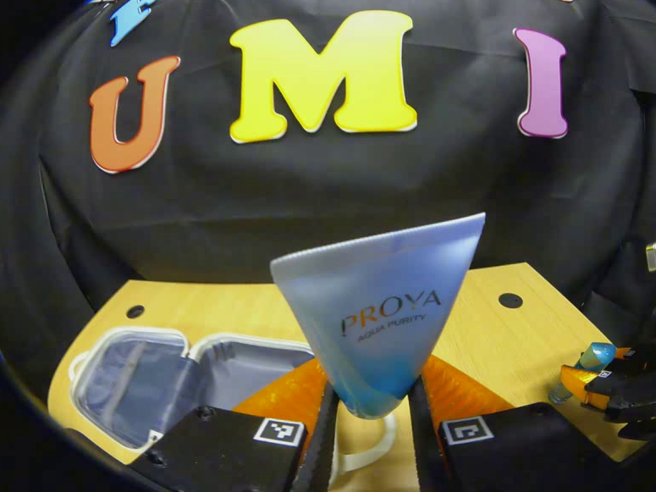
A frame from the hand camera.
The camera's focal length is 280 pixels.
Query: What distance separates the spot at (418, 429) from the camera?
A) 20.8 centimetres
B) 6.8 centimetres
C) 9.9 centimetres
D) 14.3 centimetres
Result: B
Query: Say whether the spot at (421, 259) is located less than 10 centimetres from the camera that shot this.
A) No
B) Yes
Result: B
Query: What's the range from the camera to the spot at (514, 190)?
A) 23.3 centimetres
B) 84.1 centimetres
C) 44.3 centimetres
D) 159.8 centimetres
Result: C
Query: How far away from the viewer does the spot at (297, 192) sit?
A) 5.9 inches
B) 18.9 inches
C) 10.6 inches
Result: B
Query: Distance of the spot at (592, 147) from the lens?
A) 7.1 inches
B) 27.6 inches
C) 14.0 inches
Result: C
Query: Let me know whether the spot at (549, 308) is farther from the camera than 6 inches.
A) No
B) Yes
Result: B
